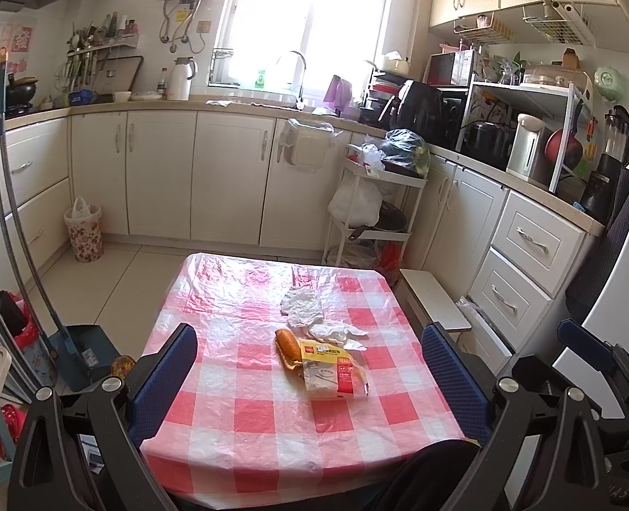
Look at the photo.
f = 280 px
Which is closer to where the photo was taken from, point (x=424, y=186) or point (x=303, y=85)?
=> point (x=424, y=186)
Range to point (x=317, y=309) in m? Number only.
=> 0.541
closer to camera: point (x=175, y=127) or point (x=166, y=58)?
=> point (x=175, y=127)
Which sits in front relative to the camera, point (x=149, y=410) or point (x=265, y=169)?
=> point (x=149, y=410)
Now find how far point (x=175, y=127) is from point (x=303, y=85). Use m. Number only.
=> 0.884
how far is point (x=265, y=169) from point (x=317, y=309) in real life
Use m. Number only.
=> 0.909
